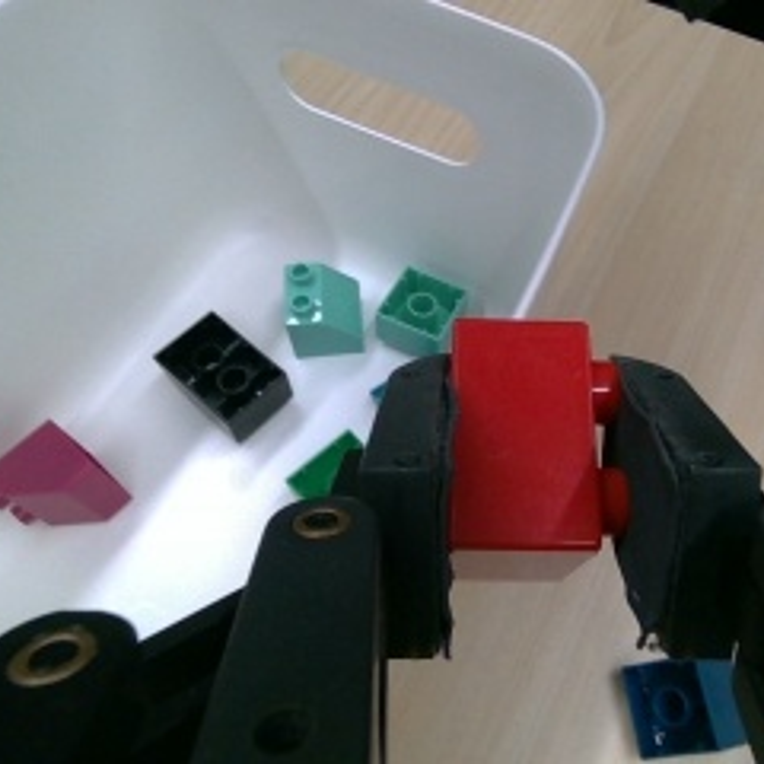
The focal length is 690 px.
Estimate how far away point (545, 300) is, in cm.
34.6
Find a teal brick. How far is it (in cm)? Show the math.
Pixel: (323, 294)
Edges: (324, 265), (324, 354)
Size in the image = 354 - 265 = 89 px
Physical size ~ 4.0 cm
Depth = focal length * physical size / size in the image = 690 * 4.0 / 89 = 31.0 cm
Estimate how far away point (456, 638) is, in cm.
26.9
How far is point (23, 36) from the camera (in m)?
0.213
